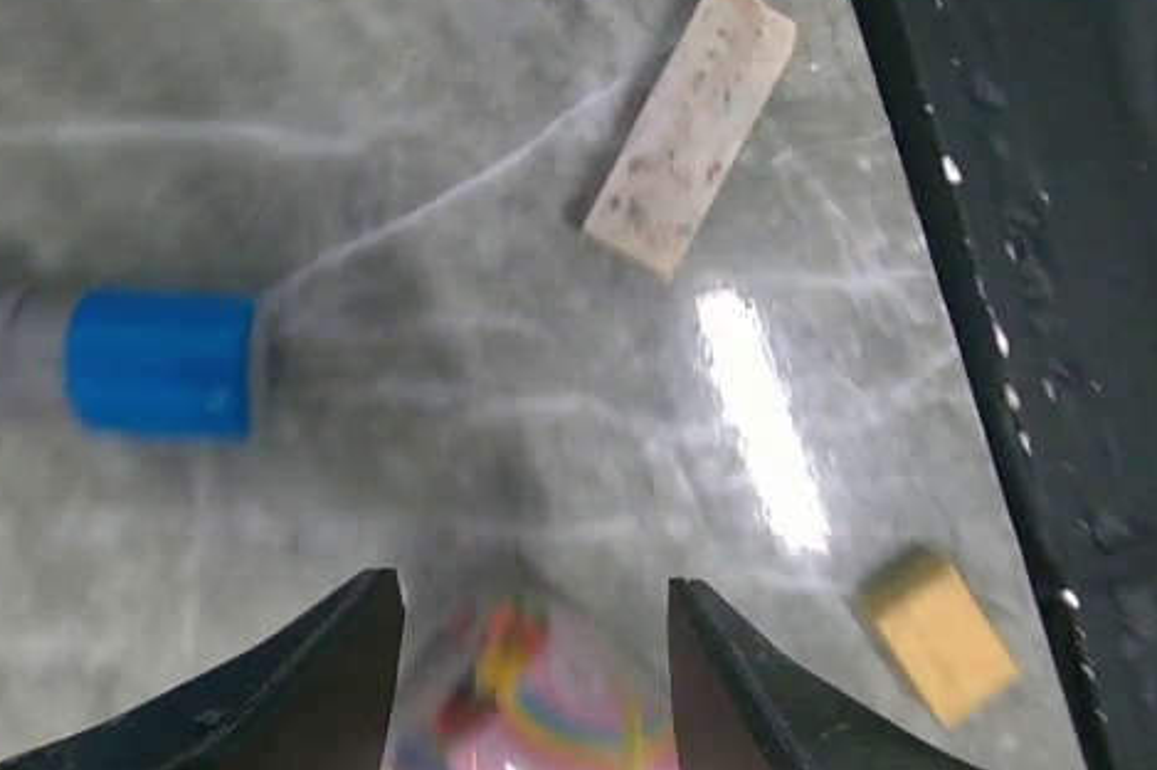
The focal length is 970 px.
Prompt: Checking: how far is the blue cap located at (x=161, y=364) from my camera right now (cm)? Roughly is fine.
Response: Around 17 cm.

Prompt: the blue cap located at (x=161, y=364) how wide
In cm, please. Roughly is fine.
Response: Around 3 cm.

